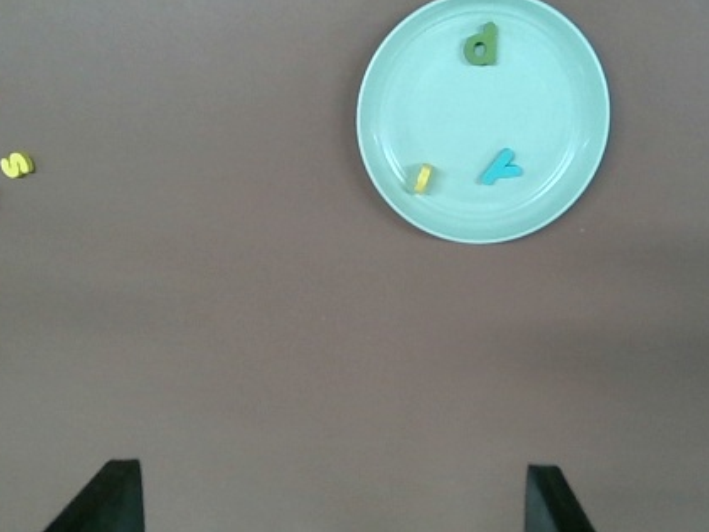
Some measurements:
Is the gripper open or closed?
open
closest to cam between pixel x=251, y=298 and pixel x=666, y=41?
Between pixel x=251, y=298 and pixel x=666, y=41, the one more in the foreground is pixel x=666, y=41.
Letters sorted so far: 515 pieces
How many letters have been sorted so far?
So far, 515 pieces have been sorted.
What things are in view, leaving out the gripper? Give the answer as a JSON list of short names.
["plate", "green letter", "blue letter", "yellow piece", "yellow letter"]
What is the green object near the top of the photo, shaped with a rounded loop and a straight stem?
a toy letter
